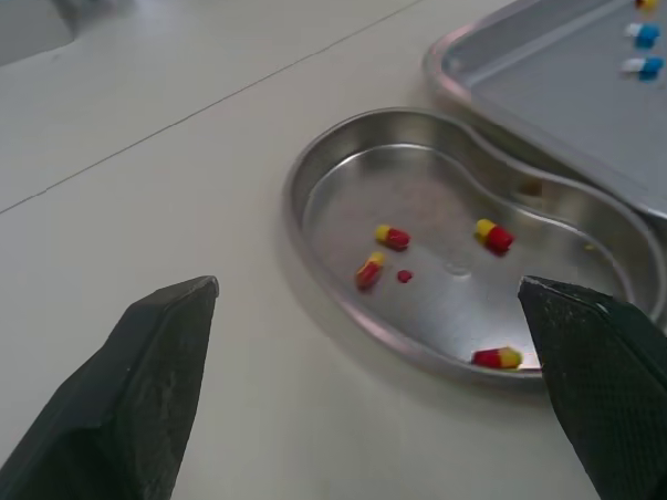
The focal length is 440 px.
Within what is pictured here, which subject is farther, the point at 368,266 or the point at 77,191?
the point at 77,191

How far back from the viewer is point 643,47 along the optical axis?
0.969 ft

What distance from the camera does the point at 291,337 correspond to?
7.90 inches

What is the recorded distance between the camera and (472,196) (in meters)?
0.233

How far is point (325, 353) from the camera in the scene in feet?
0.633

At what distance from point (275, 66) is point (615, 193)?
28.0 cm

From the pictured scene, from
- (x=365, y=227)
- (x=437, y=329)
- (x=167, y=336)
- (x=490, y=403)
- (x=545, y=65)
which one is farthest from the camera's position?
(x=545, y=65)

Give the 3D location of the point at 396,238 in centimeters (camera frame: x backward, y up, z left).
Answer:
(-22.3, 0.6, -3.2)

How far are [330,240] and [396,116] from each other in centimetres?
8.4

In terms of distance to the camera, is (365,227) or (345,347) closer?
(345,347)

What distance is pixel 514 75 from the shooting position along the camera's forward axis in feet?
0.973

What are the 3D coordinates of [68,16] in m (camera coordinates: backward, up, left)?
(-0.470, 0.256, 0.291)

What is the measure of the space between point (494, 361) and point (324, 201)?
12.8cm

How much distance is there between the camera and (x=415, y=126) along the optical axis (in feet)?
0.832

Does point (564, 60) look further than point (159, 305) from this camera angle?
Yes

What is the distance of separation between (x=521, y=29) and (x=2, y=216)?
0.394 meters

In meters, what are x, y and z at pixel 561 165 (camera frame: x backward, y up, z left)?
(-0.207, 0.041, -0.109)

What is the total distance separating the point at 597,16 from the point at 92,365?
0.406m

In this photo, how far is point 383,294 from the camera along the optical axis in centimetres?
21.2

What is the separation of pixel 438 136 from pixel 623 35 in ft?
0.593

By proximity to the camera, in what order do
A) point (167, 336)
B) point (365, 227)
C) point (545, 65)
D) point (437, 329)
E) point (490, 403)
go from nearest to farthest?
point (167, 336)
point (490, 403)
point (437, 329)
point (365, 227)
point (545, 65)

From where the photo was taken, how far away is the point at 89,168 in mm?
321

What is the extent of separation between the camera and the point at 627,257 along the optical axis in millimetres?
193
